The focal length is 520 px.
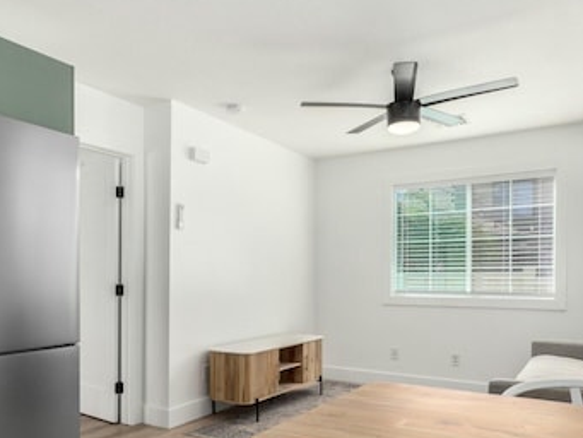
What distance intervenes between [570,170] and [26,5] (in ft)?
14.4

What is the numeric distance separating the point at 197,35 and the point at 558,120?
3313mm

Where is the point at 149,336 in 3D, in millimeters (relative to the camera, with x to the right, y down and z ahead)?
(-1105, 914, 3953)

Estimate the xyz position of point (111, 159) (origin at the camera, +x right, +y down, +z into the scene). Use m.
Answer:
(-1.40, -0.45, 4.09)

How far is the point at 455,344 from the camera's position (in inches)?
203

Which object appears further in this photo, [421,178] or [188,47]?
[421,178]

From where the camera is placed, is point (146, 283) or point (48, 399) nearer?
point (48, 399)

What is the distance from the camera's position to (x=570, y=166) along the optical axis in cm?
484

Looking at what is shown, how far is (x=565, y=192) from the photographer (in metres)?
4.83

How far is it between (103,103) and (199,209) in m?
1.07

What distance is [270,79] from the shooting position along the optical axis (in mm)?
3693

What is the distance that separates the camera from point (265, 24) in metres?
2.93

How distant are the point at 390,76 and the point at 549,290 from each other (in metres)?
2.62

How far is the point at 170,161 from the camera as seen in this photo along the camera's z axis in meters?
4.03

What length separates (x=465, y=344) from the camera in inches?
201

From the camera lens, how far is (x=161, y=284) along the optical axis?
155 inches

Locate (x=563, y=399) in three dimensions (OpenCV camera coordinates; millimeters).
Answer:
(1380, 924, 2660)

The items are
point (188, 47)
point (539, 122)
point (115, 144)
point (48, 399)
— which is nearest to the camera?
point (48, 399)

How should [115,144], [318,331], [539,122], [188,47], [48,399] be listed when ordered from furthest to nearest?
[318,331] > [539,122] > [115,144] > [188,47] > [48,399]

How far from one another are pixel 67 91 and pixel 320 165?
11.8 feet

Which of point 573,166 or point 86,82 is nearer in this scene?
point 86,82

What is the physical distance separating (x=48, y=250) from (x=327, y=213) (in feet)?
12.6

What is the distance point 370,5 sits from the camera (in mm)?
2756
